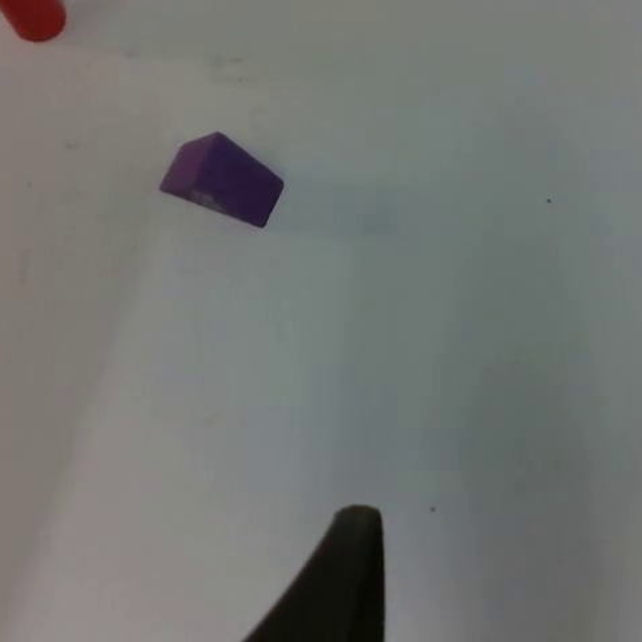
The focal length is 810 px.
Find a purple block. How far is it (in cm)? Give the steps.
Position in the image: (211, 174)
Opposite edges: (177, 155), (274, 203)
Span in the image = sqrt((274 - 177)**2 + (203 - 155)**2) = 108 px
Physical span ~ 5.5 cm
Distance from the camera = focal length * physical span / span in the image = 810 * 5.5 / 108 = 41.2 cm
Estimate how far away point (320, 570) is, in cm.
9.5
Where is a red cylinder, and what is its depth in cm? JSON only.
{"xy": [36, 20], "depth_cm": 43.9}
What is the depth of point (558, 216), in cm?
41.7
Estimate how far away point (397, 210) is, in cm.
41.8
